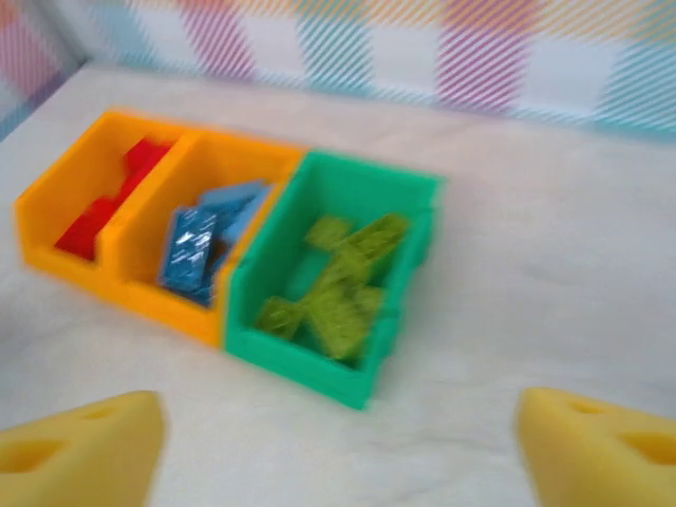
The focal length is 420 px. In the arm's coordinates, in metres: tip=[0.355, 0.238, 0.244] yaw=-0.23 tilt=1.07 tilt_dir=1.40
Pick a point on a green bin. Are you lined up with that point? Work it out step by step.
Green bin: pixel (301, 364)
Spot straight below the gripper: (376, 498)
Offset right in the picture ≈ -0.047 m
Offset up in the picture ≈ 0.081 m
Picture right, in the arm's axes = (cos(yaw), sin(yaw)) = (cos(-0.23), sin(-0.23)) = (0.974, -0.228)
Picture up, in the arm's axes = (-sin(yaw), cos(yaw)) = (0.228, 0.974)
Move = offset right × picture right + offset up × picture up = -0.047 × (0.974, -0.228) + 0.081 × (0.228, 0.974) = (-0.027, 0.090) m
New position = tip + move = (0.355, 0.238) + (-0.027, 0.090) = (0.328, 0.328) m
Distance to move = √((-0.027)² + 0.090²) = 0.094 m
Lined up (within 0.02 m)? 0.094 ≥ 0.02, so no
